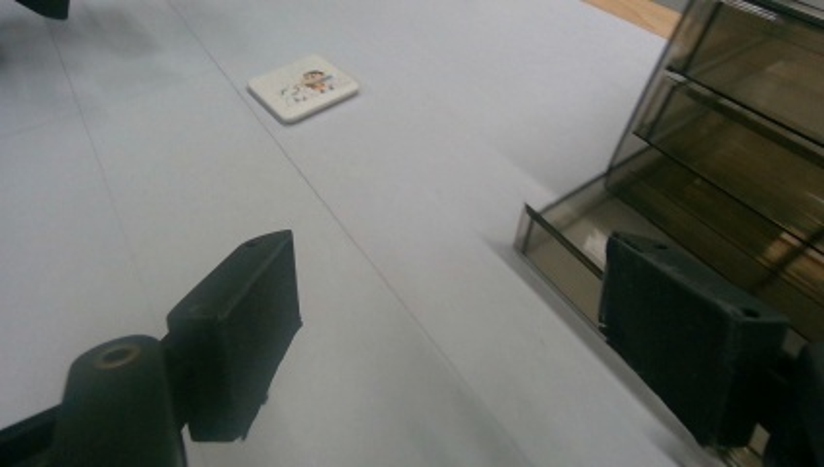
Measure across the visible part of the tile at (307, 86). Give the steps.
Physical size ≈ 5.9 cm
Edge pixels: (263, 104), (344, 72)
Apparent size = √((344 − 263)² + (104 − 72)²) = 87 px
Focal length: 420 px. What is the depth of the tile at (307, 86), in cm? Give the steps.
Distance = focal length × physical size / apparent size = 420 × 5.9 / 87 = 28.5 cm
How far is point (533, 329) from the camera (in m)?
0.177
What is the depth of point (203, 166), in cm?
24.0
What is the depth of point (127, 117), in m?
0.267
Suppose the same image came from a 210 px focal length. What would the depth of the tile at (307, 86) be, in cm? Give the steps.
Distance = focal length × physical size / apparent size = 210 × 5.9 / 87 = 14.2 cm
